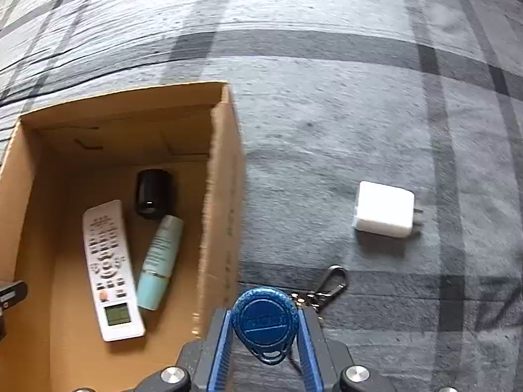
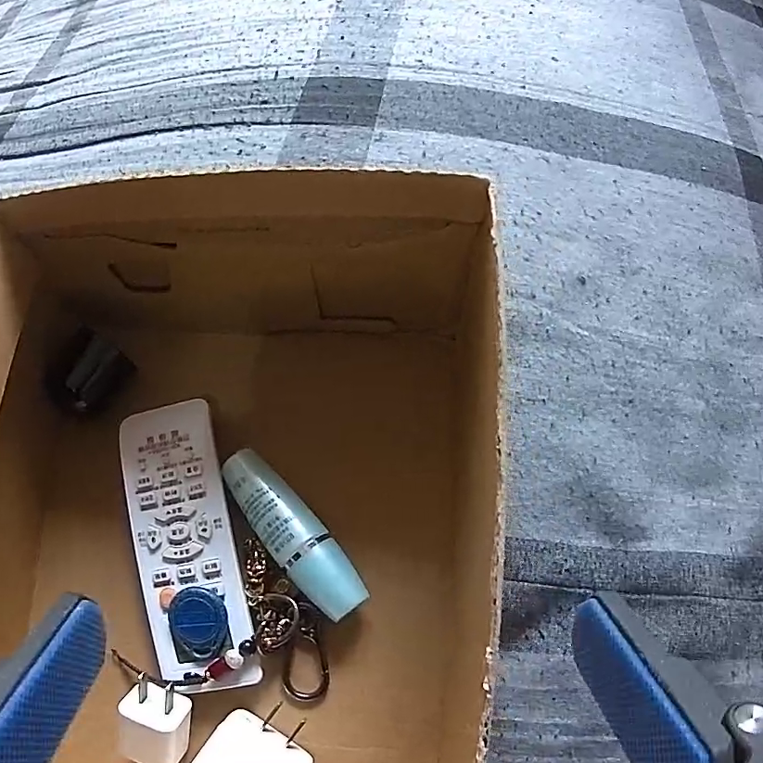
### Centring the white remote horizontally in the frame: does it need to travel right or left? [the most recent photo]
right

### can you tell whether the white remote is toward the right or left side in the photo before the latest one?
left

